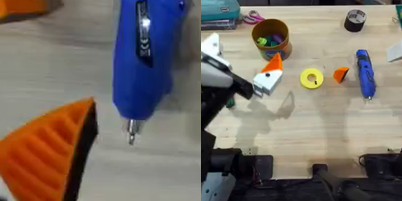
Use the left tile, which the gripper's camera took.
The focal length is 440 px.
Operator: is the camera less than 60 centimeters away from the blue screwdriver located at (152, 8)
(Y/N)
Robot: Y
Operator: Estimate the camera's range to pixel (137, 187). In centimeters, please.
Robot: about 40.4 centimeters
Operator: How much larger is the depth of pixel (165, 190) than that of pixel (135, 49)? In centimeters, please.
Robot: about 6.9 centimeters
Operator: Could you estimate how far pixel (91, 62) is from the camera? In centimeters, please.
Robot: about 38.5 centimeters
